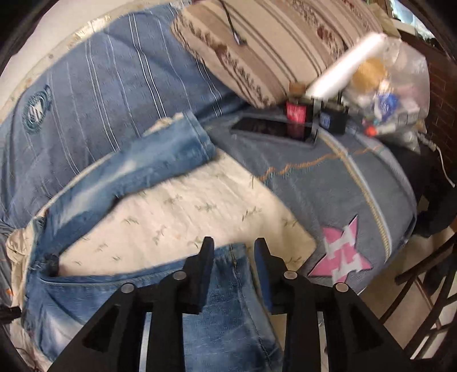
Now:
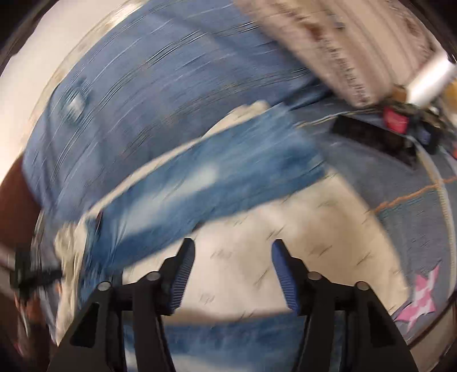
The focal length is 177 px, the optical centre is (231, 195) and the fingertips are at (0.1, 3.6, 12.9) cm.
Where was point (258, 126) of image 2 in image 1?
[172, 128]
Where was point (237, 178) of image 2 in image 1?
[148, 165]
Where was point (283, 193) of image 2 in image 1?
[178, 171]
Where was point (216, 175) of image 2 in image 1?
[135, 165]
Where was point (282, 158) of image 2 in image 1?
[180, 146]
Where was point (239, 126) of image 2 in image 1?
[160, 130]
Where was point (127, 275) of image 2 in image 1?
[63, 261]
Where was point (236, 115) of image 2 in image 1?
[160, 124]
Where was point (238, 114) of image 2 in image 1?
[162, 123]
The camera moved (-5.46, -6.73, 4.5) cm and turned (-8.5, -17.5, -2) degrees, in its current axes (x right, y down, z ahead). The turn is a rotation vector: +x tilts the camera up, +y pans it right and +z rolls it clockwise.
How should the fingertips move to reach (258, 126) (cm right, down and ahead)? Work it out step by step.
In image 1: (172, 128)
Lens distortion: too large to triangulate
Depth ~ 27.4 cm
Right of the camera ~ 4.5 cm
Down from the camera ~ -11.3 cm
Offset = (right, down, depth) - fingertips = (4.5, -11.3, 27.4) - (0.1, 3.6, 12.9) = (4.4, -14.9, 14.5) cm
If I closed now, would that point be between the fingertips? no
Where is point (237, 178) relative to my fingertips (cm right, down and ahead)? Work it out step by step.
In image 1: (148, 165)
Lens distortion: small
With the camera's turn undone = (148, 165) rotated by (8.5, 17.5, 2) degrees = (207, 139)
Shift in y = 139 - 178 = -39 px
Pixels from centre = 139 - 195 = -56 px
Depth = (focal length * move down - pixels from centre * move ahead) / shift = (177 * (-6.73) - (-56) * 4.5) / (-39) = (-1191.21 - (-252)) / (-39) = -939.21 / (-39) = 24.1 cm
Right of the camera = (x - centre x) * depth / focal length = (237 - 231) * 24.1 / 177 = 0.8 cm
Down from the camera = (y - centre y) * depth / focal length = (178 - 195) * 24.1 / 177 = -2.3 cm
Offset = (right, down, depth) - fingertips = (0.8, -2.3, 24.1) - (0.1, 3.6, 12.9) = (0.7, -5.9, 11.2) cm
If I closed now, would that point be between the fingertips? no
